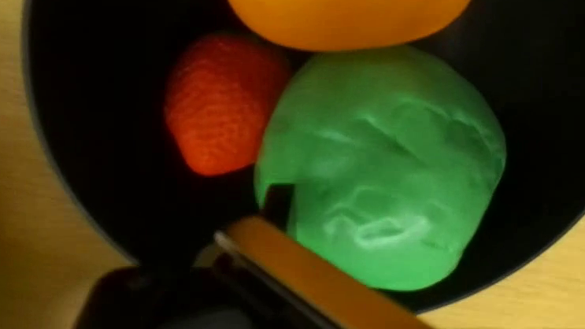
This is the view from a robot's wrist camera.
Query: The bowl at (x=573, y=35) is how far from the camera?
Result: 180 millimeters.
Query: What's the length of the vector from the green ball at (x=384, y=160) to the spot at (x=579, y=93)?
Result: ~81 millimeters
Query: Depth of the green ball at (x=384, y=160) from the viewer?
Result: About 152 millimeters from the camera.
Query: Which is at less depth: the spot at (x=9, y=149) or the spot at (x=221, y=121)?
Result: The spot at (x=221, y=121) is closest.
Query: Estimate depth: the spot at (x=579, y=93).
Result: About 184 millimeters from the camera.
